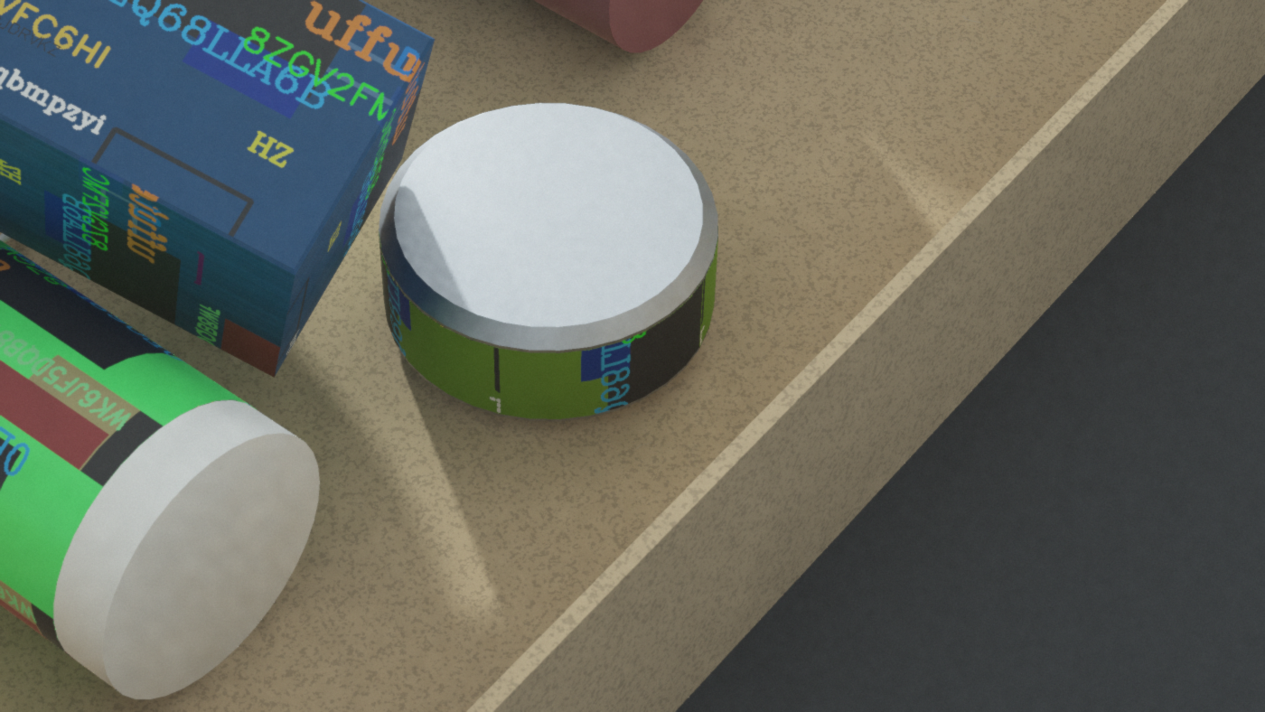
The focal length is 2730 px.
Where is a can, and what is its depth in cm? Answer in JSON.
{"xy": [548, 261], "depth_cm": 67.0}
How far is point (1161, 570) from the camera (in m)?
0.659
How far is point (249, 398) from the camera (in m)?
0.685
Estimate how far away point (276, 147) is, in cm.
60.7
